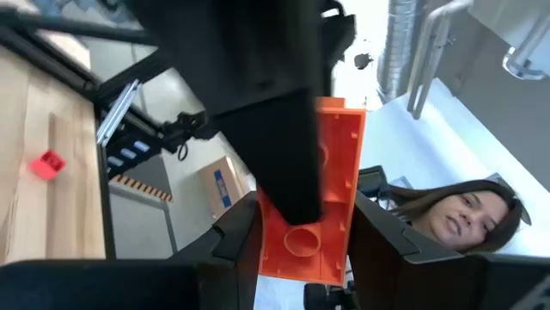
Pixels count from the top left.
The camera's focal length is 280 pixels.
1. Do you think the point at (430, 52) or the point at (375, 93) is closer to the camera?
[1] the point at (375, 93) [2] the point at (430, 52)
[2] the point at (430, 52)
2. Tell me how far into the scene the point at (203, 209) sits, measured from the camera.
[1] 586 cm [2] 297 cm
[2] 297 cm
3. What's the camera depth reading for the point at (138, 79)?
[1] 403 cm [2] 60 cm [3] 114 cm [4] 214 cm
[2] 60 cm
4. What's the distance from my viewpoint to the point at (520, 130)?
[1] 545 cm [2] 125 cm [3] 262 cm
[3] 262 cm
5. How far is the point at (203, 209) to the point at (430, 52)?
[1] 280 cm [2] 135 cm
[1] 280 cm
